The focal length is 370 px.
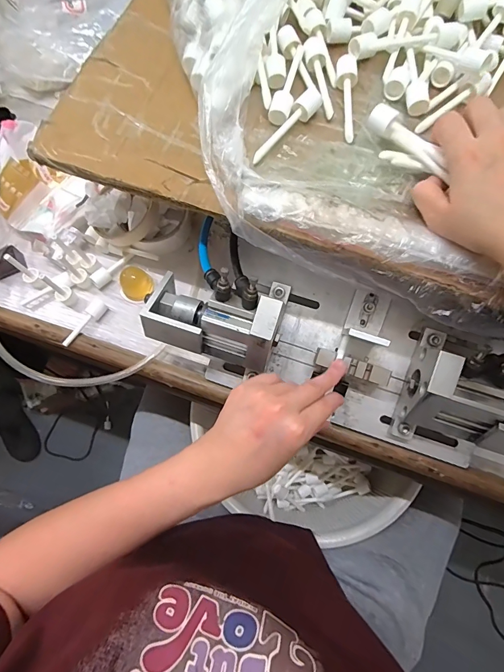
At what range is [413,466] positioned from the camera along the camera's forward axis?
383 mm

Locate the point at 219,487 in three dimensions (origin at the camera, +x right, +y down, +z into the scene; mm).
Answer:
(-25, 118, 289)

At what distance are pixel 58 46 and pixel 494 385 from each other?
65.9 cm

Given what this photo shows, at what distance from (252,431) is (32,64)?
57.0cm

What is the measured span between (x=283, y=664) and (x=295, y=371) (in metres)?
0.24

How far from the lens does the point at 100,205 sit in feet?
1.42

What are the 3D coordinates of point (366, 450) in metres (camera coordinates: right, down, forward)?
(0.120, 0.121, 0.391)

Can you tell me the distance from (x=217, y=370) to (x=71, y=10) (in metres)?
0.51

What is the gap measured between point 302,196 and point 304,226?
2.7 cm

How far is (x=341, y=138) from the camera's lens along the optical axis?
329 mm

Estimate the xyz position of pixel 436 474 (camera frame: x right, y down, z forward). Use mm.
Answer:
(187, 140, 378)

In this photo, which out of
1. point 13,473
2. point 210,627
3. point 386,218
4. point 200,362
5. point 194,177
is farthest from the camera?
point 13,473

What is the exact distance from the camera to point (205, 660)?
0.21 m

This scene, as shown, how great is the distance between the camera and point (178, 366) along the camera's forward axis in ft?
1.39

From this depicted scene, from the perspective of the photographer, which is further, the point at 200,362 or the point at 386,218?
the point at 200,362

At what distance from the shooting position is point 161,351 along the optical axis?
1.385ft

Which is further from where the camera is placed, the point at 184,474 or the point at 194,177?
the point at 194,177

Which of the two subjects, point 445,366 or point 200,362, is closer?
point 445,366

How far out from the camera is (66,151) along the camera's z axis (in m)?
0.34

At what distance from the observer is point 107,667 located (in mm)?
188

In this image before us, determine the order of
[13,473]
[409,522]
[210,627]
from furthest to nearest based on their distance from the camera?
[13,473]
[409,522]
[210,627]

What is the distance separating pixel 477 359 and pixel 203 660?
28.4 centimetres

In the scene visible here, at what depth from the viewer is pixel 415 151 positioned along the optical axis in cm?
29.8
